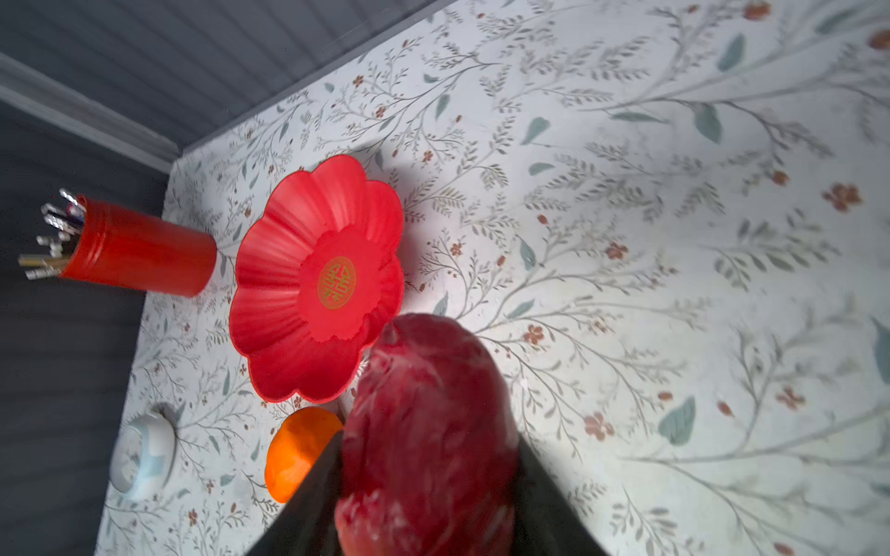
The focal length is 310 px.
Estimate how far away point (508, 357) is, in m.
0.271
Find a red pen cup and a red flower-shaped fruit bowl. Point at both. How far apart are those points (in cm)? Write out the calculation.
Red pen cup: pixel (137, 251), depth ~ 42.2 cm
Red flower-shaped fruit bowl: pixel (320, 279), depth ~ 39.0 cm
Gap in the image plane ~ 26.0 cm
Depth gap = 42.2 - 39.0 = 3.2 cm
Total distance = sqrt(gap in the image plane**2 + depth gap**2) = sqrt(26.0**2 + 3.2**2) = 26.2 cm
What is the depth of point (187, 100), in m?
0.582
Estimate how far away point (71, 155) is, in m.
0.569
